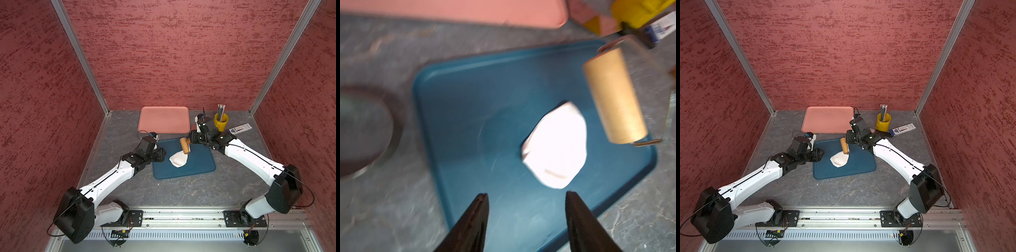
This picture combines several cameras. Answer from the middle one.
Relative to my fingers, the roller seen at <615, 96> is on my right.
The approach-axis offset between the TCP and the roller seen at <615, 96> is 0.09 meters.
